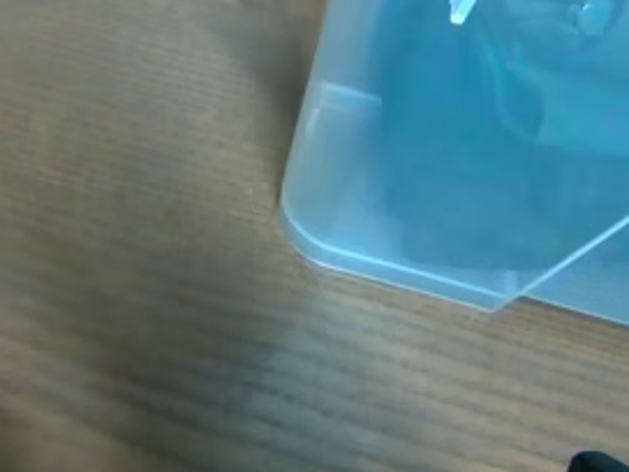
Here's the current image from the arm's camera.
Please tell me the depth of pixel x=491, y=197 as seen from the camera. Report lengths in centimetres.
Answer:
20.0 centimetres
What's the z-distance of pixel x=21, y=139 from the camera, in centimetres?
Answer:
23.3 centimetres
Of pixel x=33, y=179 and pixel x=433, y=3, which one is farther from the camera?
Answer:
pixel x=33, y=179
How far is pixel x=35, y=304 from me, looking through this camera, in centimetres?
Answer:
20.4 centimetres
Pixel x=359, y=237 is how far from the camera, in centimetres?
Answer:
22.8 centimetres
